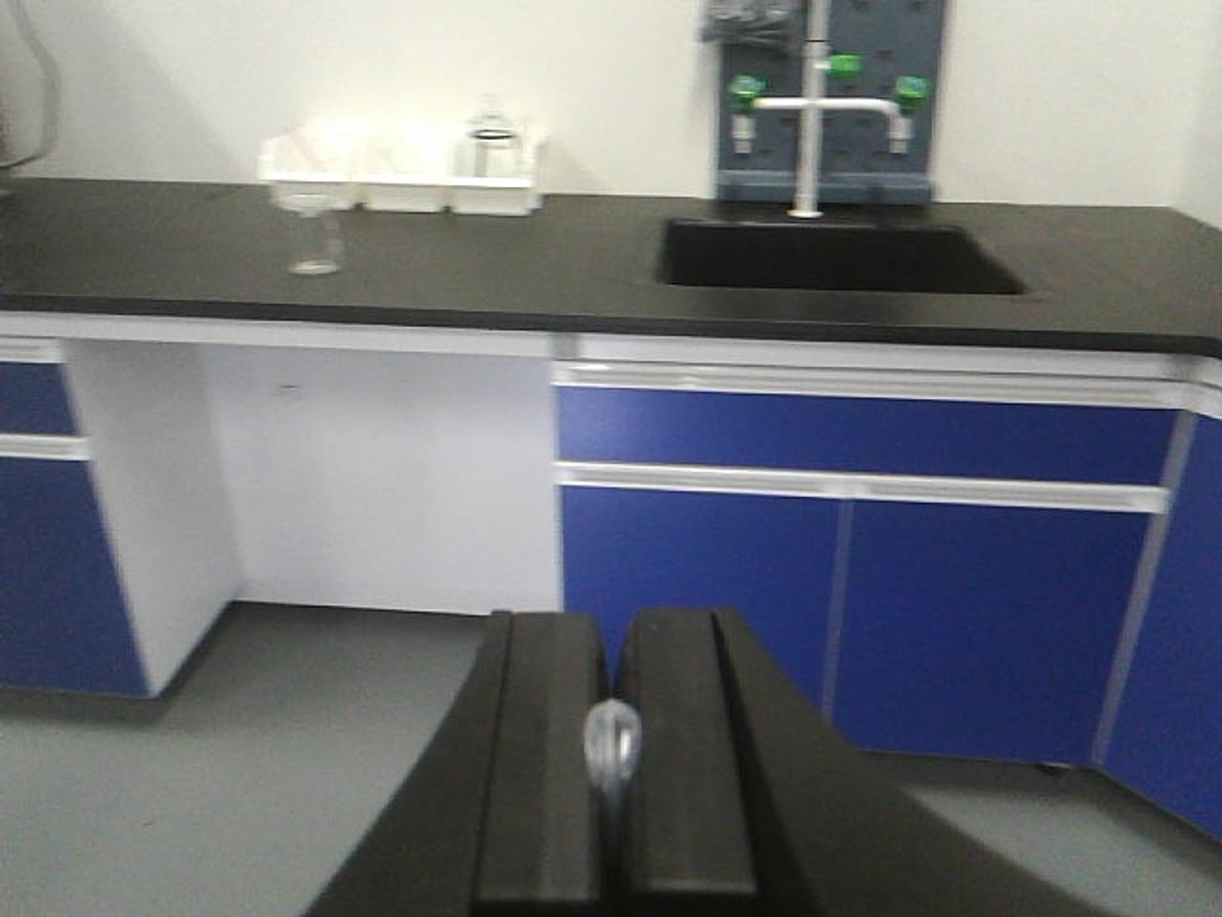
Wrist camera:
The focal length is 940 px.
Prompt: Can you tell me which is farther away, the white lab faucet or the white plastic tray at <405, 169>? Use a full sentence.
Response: Between the white lab faucet and the white plastic tray at <405, 169>, the one lying at greater depth is the white plastic tray.

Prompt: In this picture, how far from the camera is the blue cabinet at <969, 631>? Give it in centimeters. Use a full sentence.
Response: The blue cabinet at <969, 631> lies at roughly 128.7 cm from the camera.

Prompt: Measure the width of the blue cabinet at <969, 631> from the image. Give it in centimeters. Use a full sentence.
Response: The estimated width of the blue cabinet at <969, 631> is 35.3 cm.

